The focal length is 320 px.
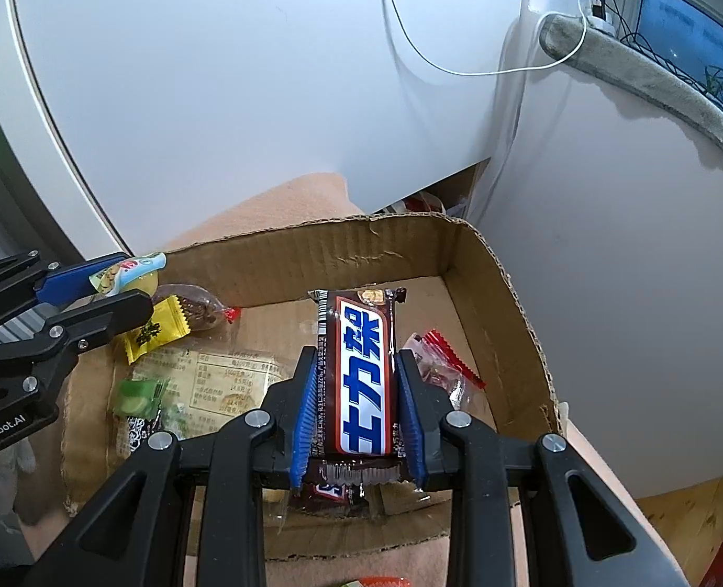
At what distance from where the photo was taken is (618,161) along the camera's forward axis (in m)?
0.35

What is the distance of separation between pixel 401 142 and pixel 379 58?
0.13 m

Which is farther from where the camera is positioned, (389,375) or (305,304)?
(305,304)

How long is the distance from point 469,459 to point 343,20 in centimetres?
34.3

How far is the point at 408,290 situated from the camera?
229 millimetres

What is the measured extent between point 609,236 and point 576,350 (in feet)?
0.92

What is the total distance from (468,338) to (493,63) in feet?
1.46

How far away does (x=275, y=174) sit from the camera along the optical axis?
0.32 metres

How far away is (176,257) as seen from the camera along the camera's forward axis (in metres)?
0.18

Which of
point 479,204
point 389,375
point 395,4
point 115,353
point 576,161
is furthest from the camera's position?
point 479,204

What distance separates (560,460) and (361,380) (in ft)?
0.22

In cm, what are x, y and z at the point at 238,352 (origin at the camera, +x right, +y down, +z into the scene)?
(-6.8, 3.4, 17.0)

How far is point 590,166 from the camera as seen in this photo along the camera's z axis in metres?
0.40

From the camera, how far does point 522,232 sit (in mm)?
608

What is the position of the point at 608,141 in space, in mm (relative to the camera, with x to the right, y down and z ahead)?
(385, -227, 348)

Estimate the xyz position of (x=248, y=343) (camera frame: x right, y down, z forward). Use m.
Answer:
(-0.077, 0.035, 0.211)

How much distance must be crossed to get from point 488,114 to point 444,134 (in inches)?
4.62

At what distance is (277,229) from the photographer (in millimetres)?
190

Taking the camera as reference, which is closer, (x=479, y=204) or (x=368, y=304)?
(x=368, y=304)

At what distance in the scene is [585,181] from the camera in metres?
0.42

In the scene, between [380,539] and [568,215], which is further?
[568,215]

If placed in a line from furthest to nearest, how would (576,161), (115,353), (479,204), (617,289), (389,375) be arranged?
(479,204) → (617,289) → (576,161) → (115,353) → (389,375)

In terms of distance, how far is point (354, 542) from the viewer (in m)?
0.11
